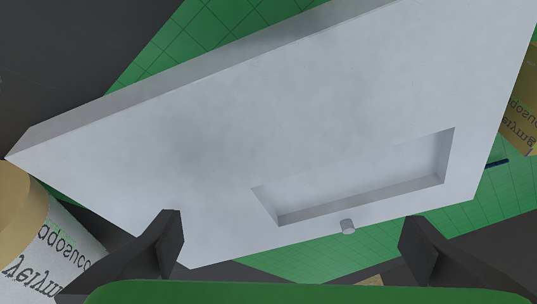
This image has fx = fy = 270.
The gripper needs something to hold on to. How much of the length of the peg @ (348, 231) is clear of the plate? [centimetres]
0.7 cm
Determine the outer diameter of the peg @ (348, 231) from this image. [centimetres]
0.8 cm
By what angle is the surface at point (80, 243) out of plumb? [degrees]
12°
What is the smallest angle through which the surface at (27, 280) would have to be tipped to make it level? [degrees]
52°
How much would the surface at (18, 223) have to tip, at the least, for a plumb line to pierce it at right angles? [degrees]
82°
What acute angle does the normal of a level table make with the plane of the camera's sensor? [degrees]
44°
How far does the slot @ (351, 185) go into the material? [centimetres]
0.8 cm
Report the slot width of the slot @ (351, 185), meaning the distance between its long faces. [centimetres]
4.6 cm
